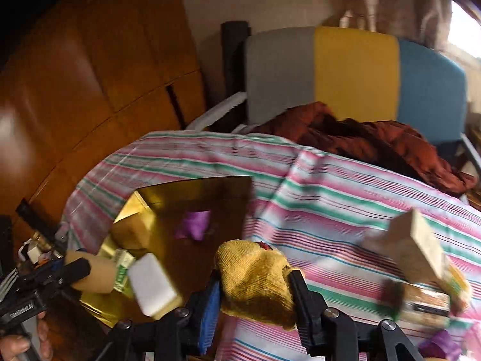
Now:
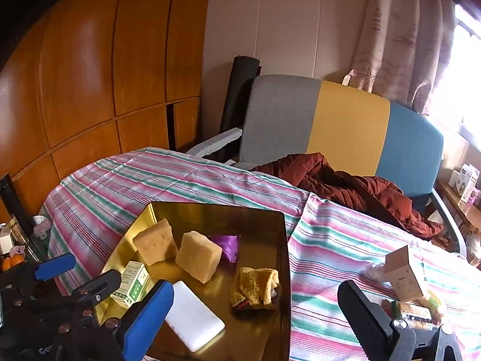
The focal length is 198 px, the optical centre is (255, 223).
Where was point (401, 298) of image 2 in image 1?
[409, 278]
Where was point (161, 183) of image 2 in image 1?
[156, 166]
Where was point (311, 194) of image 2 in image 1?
[308, 149]
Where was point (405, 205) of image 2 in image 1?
[427, 153]
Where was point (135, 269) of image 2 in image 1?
[119, 255]
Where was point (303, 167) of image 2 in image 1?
[300, 119]
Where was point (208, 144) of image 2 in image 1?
[209, 115]
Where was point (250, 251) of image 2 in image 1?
[224, 223]
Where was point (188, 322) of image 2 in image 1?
[152, 301]
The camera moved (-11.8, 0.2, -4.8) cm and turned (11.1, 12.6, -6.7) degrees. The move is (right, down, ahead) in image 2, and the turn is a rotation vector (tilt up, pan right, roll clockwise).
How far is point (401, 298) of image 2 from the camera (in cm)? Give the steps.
In image 1: (409, 278)
Lens distortion: too large to triangulate
Depth ≈ 27.7 cm
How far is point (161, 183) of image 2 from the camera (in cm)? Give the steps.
In image 1: (156, 166)
Lens distortion: too large to triangulate
Depth ≈ 52.4 cm
